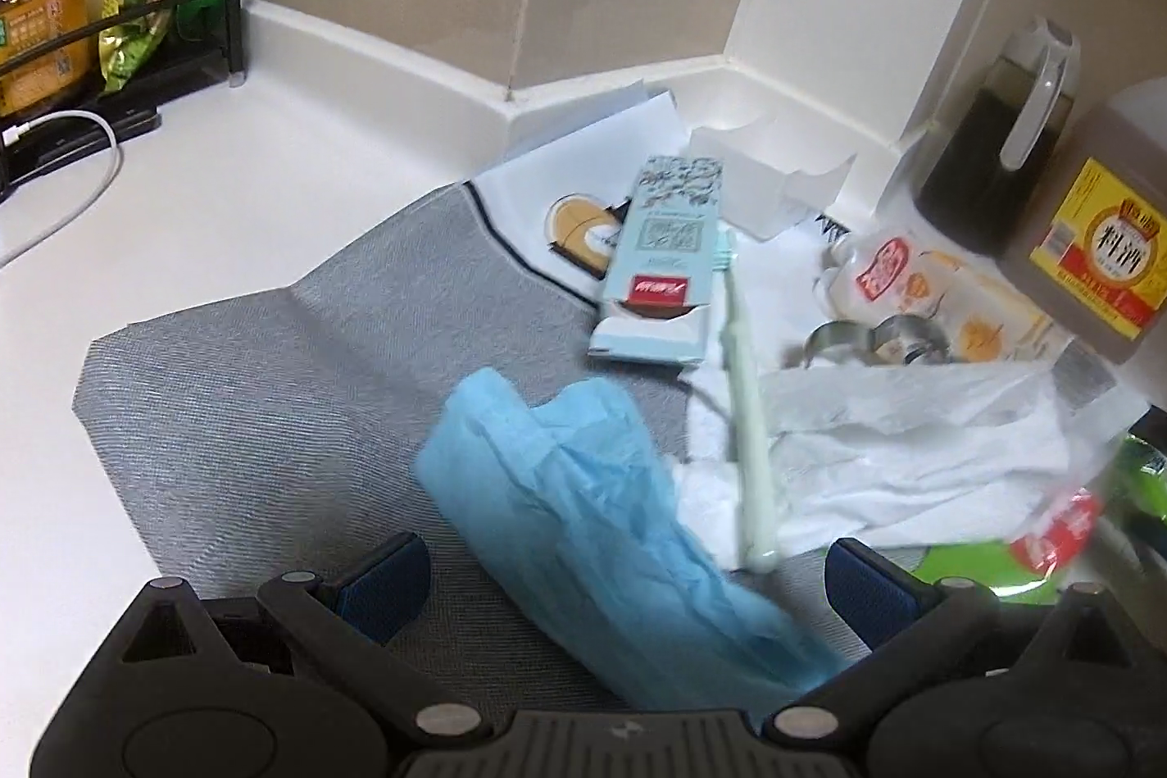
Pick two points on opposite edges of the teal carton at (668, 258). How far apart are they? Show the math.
Actual span: about 3.8 cm
Edge pixels: (615, 253), (713, 263)
Span in the image = sqrt((713 - 615)^2 + (263 - 253)^2) = 99 px
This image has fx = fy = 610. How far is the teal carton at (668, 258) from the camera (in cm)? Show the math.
Depth = focal length * actual span / span in the image = 610 * 3.8 / 99 = 23.4 cm
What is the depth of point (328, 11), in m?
0.306
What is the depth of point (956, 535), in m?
0.184
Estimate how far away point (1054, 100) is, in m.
0.305
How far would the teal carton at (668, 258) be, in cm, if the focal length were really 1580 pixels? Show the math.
Depth = focal length * actual span / span in the image = 1580 * 3.8 / 99 = 60.6 cm
